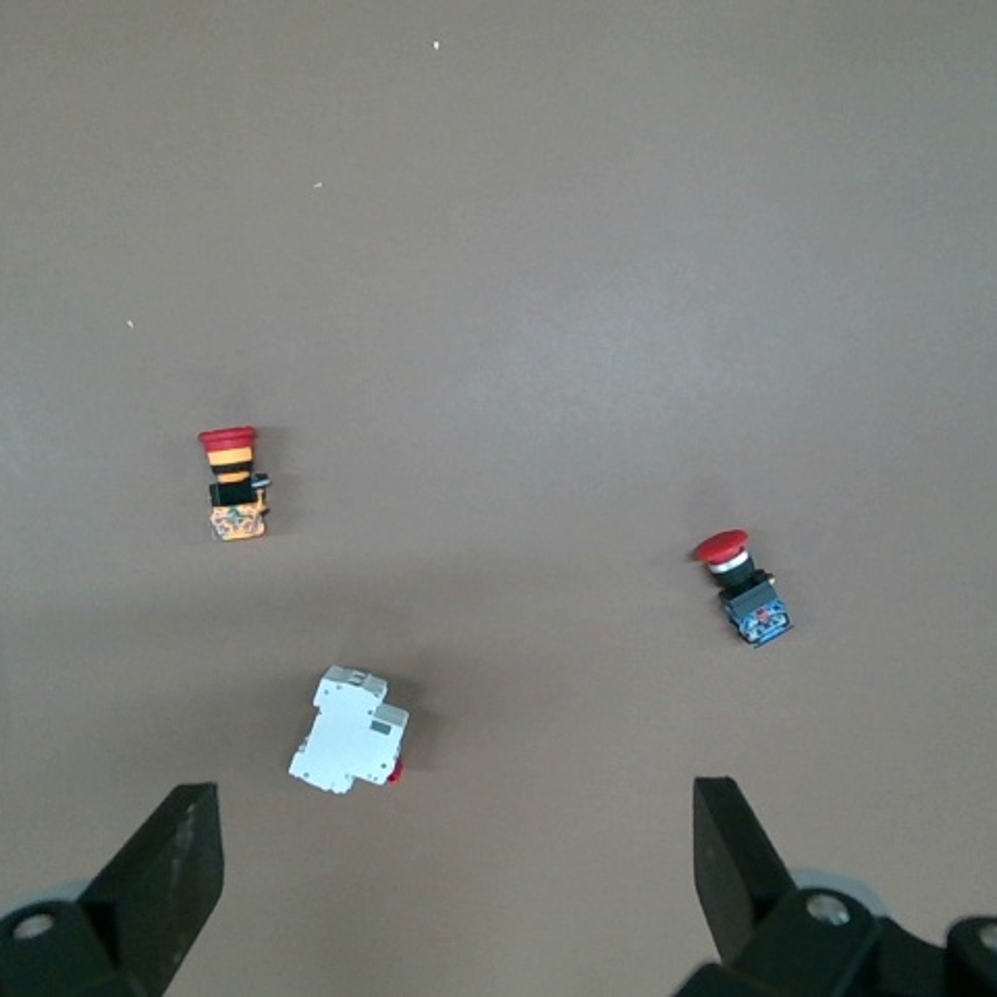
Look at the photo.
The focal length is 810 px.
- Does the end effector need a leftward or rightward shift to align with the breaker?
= left
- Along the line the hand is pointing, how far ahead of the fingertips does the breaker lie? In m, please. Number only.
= 0.378
